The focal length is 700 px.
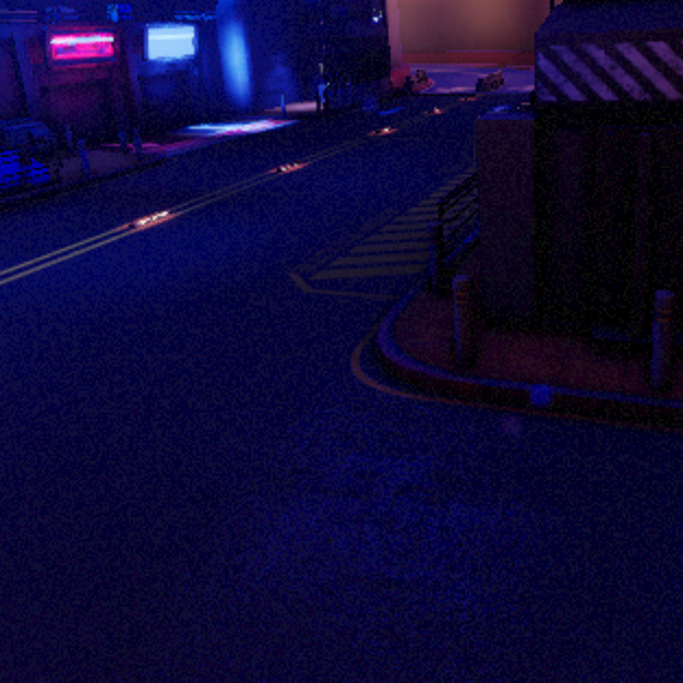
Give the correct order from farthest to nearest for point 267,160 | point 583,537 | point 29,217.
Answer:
point 267,160 → point 29,217 → point 583,537

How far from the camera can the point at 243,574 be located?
19.5 feet

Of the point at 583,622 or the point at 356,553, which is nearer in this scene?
the point at 583,622

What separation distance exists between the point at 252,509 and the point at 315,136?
23214mm

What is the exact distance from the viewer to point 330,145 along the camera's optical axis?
83.1ft

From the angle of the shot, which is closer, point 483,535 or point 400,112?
point 483,535

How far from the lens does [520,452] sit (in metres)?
6.84

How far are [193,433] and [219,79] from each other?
32.1 meters

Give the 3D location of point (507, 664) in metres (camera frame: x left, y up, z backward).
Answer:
(-1.12, -2.05, -4.82)

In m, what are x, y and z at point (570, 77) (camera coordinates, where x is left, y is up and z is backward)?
(-2.78, 3.20, -7.79)

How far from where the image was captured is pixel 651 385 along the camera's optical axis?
7.18m

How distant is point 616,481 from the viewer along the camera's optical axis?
6263mm

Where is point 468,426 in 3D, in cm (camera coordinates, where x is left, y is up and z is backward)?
(-135, -84, -736)

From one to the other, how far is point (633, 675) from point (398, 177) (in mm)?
15927

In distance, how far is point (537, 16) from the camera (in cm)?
5771

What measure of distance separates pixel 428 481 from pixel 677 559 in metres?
2.21

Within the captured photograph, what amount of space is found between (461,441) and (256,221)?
32.9 ft

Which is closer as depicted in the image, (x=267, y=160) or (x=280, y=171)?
(x=280, y=171)

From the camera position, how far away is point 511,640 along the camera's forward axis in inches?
196

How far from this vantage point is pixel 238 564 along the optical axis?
19.8 feet

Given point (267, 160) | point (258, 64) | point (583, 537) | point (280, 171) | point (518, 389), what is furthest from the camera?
point (258, 64)

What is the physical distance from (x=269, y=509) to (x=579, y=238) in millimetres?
4726

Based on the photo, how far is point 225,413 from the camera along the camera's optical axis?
8.23 m
